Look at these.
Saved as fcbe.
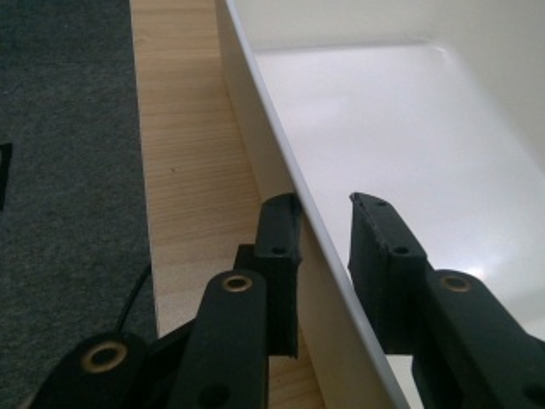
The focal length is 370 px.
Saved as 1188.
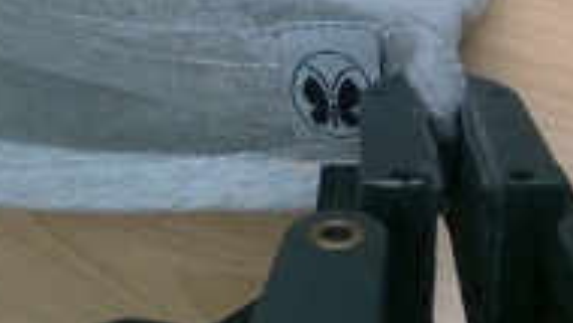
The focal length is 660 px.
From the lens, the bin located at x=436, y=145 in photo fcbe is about 23.8cm away.
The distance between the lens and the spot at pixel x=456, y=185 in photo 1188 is 9.9cm.
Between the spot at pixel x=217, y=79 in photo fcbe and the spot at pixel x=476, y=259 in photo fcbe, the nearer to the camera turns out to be the spot at pixel x=476, y=259 in photo fcbe.
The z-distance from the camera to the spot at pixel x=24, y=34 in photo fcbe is 113.9cm.
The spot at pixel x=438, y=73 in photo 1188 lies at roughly 10.6cm from the camera.
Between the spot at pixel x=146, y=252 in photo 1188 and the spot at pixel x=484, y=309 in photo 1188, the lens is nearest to the spot at pixel x=484, y=309 in photo 1188.
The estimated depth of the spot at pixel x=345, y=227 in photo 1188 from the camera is 7.4cm.
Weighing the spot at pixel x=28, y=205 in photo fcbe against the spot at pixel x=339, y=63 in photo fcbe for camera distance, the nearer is the spot at pixel x=339, y=63 in photo fcbe.
